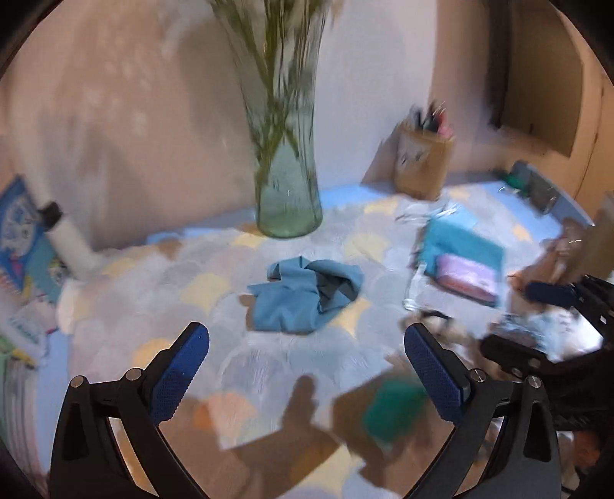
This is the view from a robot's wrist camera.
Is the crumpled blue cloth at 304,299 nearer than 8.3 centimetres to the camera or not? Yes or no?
No.
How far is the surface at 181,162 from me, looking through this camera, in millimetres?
Approximately 266 millimetres.
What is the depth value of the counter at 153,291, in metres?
Approximately 0.232 metres.
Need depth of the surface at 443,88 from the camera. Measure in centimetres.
Approximately 29.0 centimetres.
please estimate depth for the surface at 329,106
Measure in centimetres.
Approximately 27.9 centimetres.
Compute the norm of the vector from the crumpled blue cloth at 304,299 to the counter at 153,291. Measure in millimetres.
Approximately 177 millimetres.
